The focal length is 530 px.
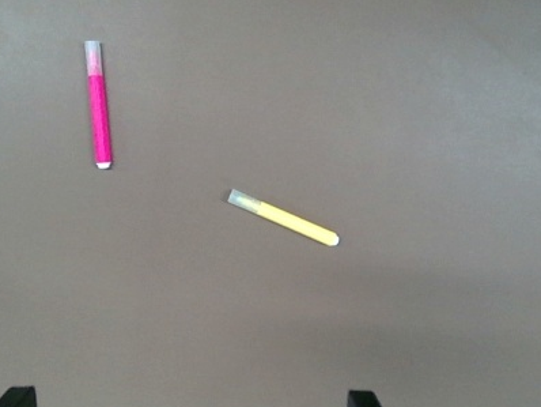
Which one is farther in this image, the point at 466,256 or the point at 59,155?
the point at 466,256

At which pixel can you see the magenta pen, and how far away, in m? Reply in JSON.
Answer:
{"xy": [99, 102], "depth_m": 0.548}

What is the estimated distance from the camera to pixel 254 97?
1.872 ft

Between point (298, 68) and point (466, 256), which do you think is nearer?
point (298, 68)

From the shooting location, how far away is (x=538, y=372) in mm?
651

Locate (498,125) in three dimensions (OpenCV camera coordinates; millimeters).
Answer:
(254, -87, 607)

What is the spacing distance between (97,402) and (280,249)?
0.277 m

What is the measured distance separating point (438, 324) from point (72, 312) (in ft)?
1.387

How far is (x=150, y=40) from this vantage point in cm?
55.0

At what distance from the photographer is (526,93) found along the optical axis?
1.987 feet

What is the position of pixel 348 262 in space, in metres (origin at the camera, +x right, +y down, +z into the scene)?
(0.088, 0.067, 0.606)

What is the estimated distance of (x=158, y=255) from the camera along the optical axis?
579mm

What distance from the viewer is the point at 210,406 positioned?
60.9 cm

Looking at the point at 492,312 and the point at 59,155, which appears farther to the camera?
the point at 492,312

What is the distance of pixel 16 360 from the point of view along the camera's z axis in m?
0.575

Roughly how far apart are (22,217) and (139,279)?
145 millimetres

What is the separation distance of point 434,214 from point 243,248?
220mm

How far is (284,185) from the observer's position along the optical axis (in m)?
0.587
